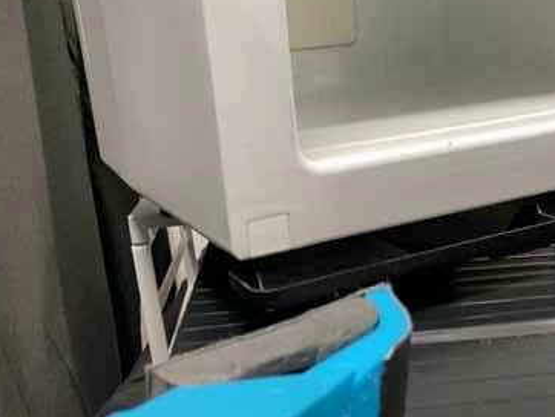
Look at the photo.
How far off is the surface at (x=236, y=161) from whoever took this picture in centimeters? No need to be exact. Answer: 28 centimeters
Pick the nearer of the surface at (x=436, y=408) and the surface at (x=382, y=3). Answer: the surface at (x=436, y=408)
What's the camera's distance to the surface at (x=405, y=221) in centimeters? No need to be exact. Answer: 33 centimeters
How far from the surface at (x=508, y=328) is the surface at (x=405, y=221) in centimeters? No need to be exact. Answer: 7 centimeters
